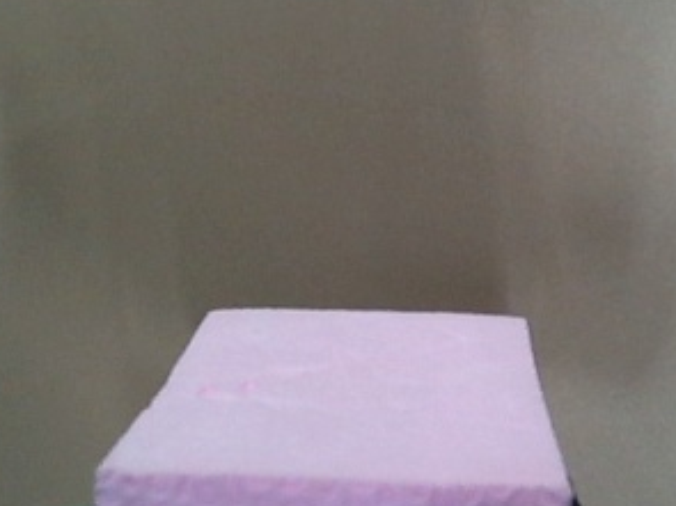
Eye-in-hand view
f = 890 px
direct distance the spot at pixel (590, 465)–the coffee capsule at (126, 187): Coffee capsule not visible.
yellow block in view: No.
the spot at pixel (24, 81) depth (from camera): 0.21m.
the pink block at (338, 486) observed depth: 0.11m.
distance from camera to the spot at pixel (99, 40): 0.20m.
